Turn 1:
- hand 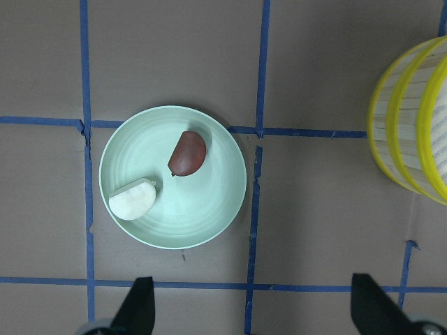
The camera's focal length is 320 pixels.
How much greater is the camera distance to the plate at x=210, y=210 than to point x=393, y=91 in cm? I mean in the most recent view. 7 cm.
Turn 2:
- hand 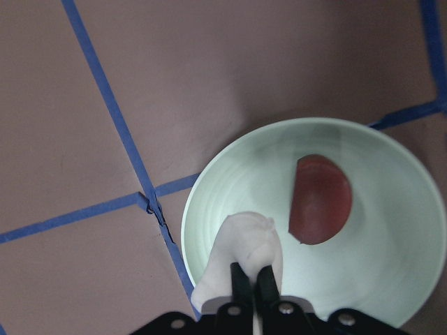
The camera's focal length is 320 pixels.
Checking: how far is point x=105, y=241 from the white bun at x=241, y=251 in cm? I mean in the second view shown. 20 cm.
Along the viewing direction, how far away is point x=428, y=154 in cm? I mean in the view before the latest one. 35 cm.
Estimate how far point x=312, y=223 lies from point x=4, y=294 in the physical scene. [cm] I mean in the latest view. 34 cm.
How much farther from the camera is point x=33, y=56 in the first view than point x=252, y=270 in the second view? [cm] 29 cm.
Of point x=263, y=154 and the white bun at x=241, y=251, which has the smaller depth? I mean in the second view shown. The white bun at x=241, y=251.
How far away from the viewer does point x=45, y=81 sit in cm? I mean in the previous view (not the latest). 44 cm.
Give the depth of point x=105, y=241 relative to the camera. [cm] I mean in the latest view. 31 cm.
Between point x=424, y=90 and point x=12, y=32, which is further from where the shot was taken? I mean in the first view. Point x=12, y=32.
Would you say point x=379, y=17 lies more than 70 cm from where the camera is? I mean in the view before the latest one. No.
